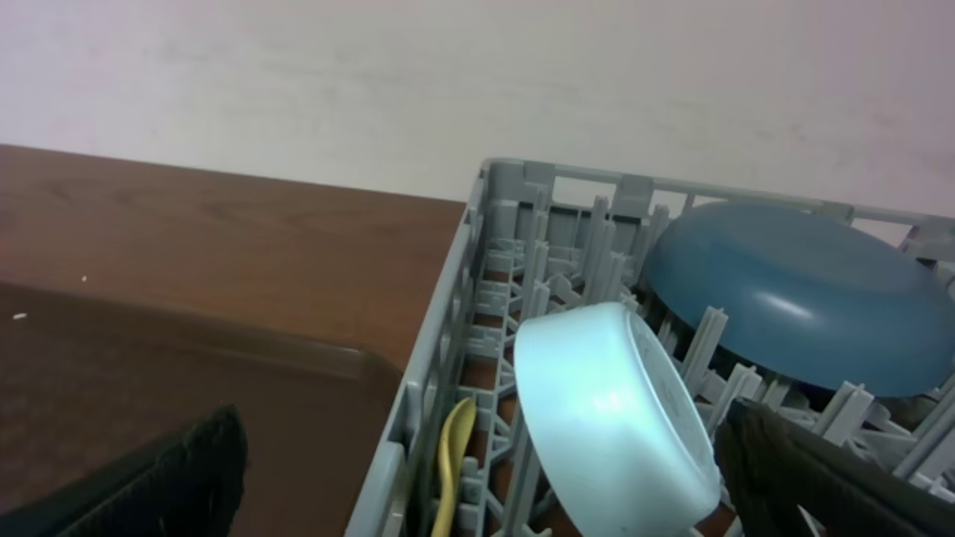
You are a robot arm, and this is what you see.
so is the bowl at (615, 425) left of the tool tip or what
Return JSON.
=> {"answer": false}
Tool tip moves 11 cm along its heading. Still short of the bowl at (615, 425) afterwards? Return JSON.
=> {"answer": false}
